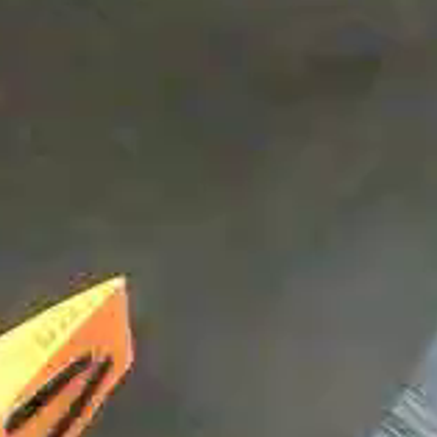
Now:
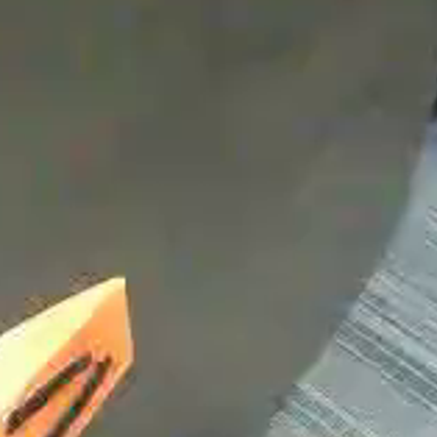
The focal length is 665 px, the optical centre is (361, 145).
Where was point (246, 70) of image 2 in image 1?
[273, 243]
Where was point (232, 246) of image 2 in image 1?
[241, 432]
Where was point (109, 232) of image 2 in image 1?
out of view
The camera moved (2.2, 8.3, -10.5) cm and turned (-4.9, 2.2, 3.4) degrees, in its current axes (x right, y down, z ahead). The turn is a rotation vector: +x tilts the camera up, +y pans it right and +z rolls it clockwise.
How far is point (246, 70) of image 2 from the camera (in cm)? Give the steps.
Same point in image 1: (273, 243)
Lens distortion: small
With the camera's turn undone = (273, 243) rotated by (4.9, -2.2, -3.4) degrees = (252, 192)
Parallax in y = 192 - 70 = 122 px
Pixels from centre = 192 - 145 = 47 px
Depth = (focal length * move down - pixels from centre * move ahead) / parallax = (665 * 8.3 - 47 * (-10.5)) / 122 = (5519.5 - (-493.5)) / 122 = 6013 / 122 = 49.3 cm
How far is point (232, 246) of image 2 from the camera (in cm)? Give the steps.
Same point in image 1: (241, 432)
Lens distortion: small
With the camera's turn undone = (241, 432) rotated by (4.9, -2.2, -3.4) degrees = (234, 376)
Parallax in y = 376 - 246 = 130 px
Pixels from centre = 376 - 145 = 231 px
Depth = (focal length * move down - pixels from centre * move ahead) / parallax = (665 * 8.3 - 231 * (-10.5)) / 130 = (5519.5 - (-2425.5)) / 130 = 7945 / 130 = 61.1 cm
